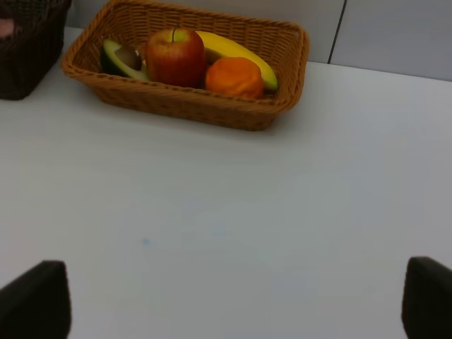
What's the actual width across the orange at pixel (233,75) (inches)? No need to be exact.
about 3 in
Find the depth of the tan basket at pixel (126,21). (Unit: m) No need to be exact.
about 0.63 m
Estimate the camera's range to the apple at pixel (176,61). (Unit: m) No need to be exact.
about 0.53 m
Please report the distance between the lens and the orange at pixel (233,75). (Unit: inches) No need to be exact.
about 21 in
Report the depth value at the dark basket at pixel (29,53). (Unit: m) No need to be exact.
about 0.54 m
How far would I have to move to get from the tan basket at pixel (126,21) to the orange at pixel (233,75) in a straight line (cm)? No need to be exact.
about 21 cm
